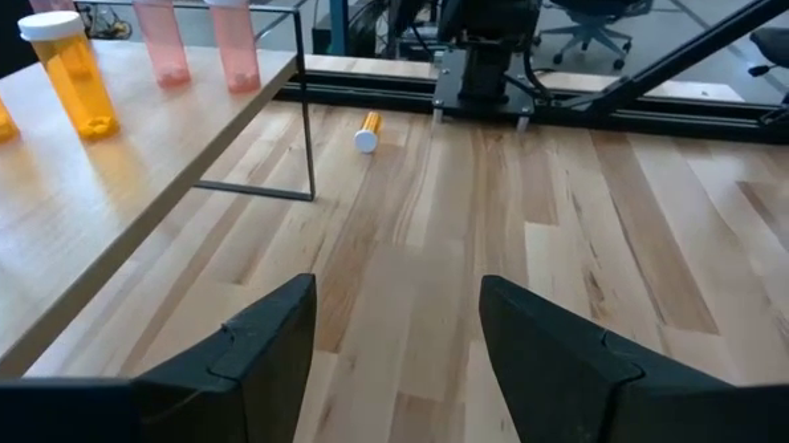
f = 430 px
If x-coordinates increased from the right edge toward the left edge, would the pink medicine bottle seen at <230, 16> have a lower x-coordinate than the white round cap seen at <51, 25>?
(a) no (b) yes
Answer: (b)
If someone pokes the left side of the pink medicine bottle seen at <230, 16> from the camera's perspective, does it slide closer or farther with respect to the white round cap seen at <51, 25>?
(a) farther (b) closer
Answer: (a)
